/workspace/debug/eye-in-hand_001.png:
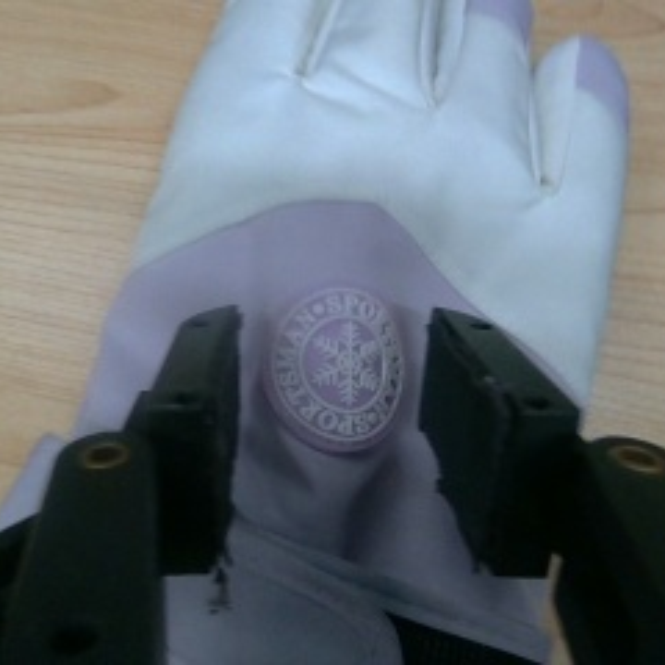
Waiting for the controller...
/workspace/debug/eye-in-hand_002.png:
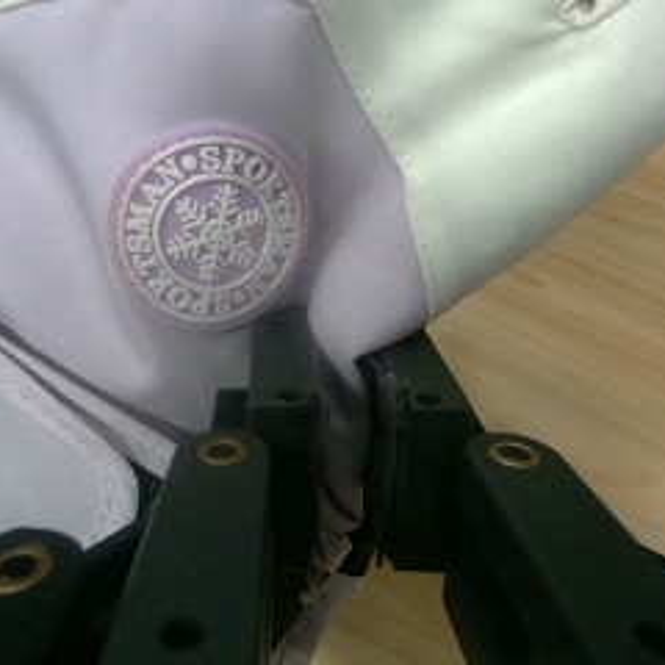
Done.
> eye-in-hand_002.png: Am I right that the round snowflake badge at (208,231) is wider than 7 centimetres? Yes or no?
No
